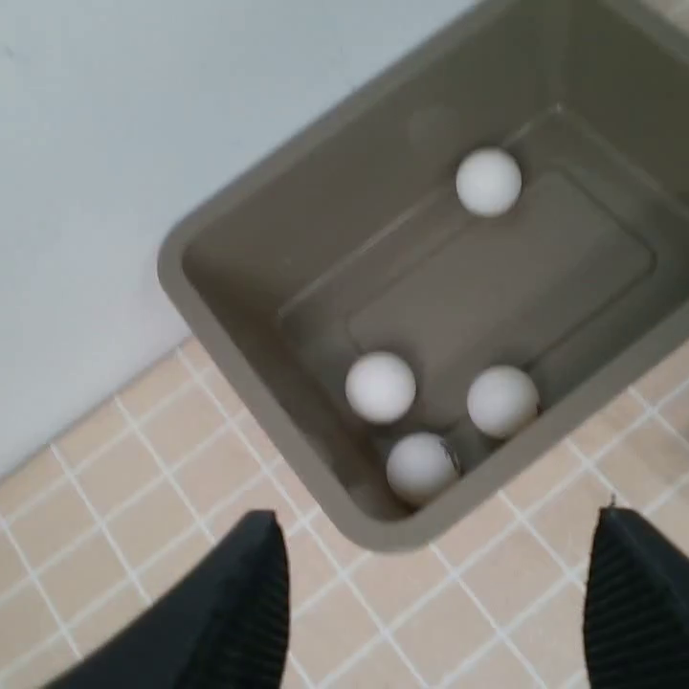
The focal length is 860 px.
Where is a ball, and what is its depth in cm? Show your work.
Location: (487, 175)
Edge pixels: (488, 147), (488, 216)
Apparent size = 216 - 147 = 69 px
True size ≈ 4.1 cm
Distance from the camera = focal length * true size / apparent size = 860 * 4.1 / 69 = 51.1 cm
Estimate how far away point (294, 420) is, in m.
0.420
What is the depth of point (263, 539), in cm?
10.3
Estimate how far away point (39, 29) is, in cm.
34.7
